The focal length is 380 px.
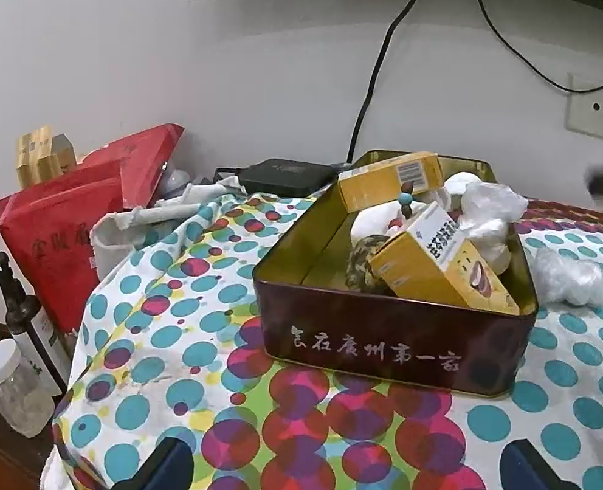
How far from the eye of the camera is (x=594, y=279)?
0.235 metres

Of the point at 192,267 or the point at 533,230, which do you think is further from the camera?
the point at 533,230

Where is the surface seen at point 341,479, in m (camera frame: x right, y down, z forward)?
(0.016, 0.103, 0.141)

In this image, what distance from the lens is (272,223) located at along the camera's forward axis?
0.409m

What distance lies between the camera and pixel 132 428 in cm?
17.6

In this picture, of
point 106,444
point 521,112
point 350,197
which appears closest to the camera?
point 106,444

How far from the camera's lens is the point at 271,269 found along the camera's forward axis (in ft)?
0.745

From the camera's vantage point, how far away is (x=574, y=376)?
0.577 feet

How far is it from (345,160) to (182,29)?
357 mm

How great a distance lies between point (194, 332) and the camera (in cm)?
25.0

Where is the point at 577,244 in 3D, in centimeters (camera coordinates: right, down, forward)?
(30.6, -1.8, 33.8)

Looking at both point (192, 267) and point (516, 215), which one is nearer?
point (516, 215)

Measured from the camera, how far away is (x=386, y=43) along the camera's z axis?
1.416 ft

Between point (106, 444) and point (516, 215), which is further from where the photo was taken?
point (516, 215)

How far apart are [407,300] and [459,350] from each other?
0.039 meters

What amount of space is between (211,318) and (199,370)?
0.053 meters

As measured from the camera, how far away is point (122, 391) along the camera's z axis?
7.98 inches

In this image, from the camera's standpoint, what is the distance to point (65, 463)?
17.9 cm

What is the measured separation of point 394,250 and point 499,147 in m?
0.398

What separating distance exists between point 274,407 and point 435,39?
1.596 feet

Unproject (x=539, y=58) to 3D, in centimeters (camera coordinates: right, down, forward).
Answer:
(30.3, -27.8, 38.9)

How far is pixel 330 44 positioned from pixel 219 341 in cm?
43.8

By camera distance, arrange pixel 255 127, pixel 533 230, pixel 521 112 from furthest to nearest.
pixel 255 127 > pixel 521 112 > pixel 533 230
